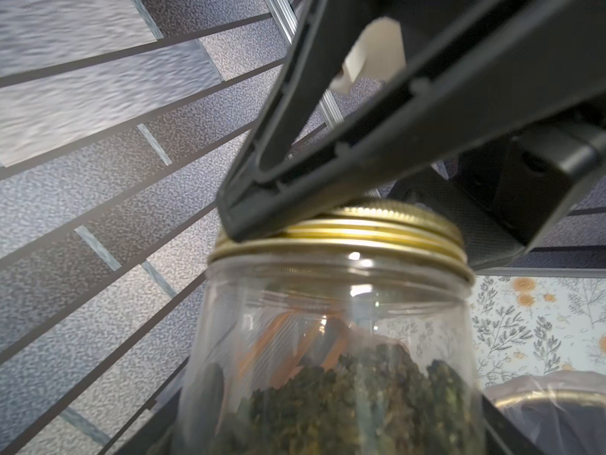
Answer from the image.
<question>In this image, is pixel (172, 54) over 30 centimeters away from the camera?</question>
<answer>Yep.</answer>
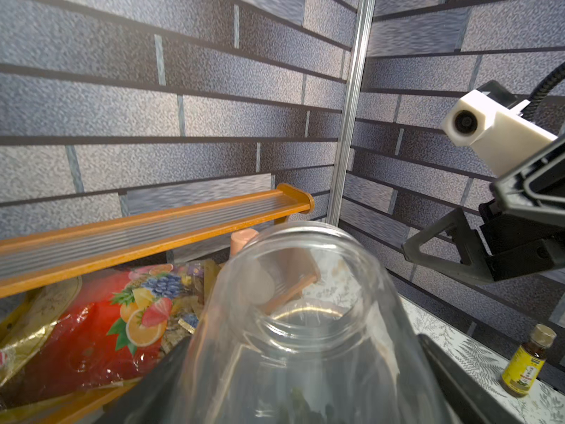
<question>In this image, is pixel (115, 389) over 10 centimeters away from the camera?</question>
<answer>Yep.</answer>
